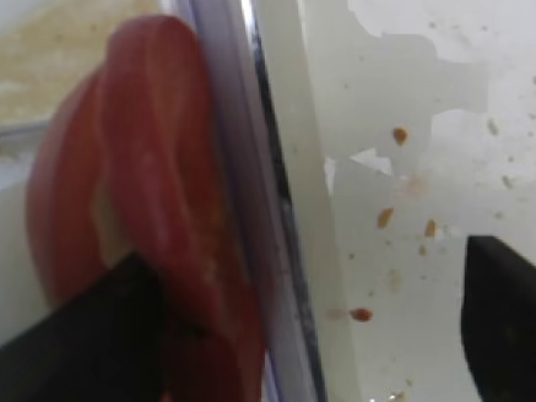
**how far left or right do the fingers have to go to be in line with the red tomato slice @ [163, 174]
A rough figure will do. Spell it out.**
Twenty-five millimetres to the left.

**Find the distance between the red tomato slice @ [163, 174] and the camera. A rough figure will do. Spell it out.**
Ninety-three millimetres.

